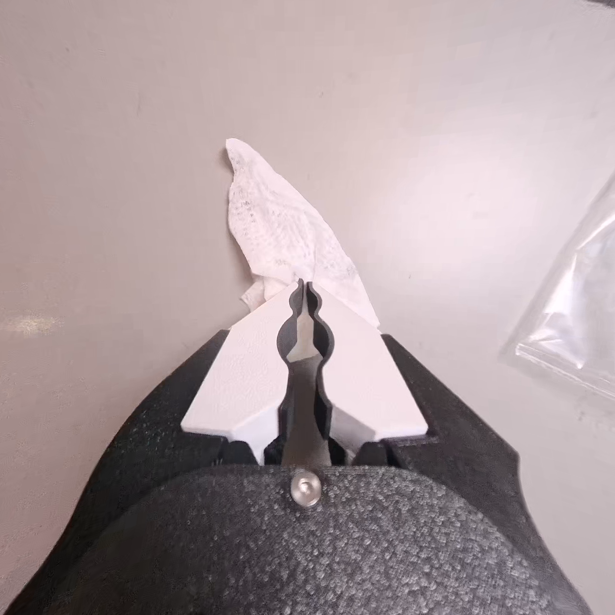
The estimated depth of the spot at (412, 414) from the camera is 67 millimeters.
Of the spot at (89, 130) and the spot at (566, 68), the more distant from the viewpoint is the spot at (89, 130).
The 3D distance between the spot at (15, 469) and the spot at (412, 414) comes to 283 millimeters.
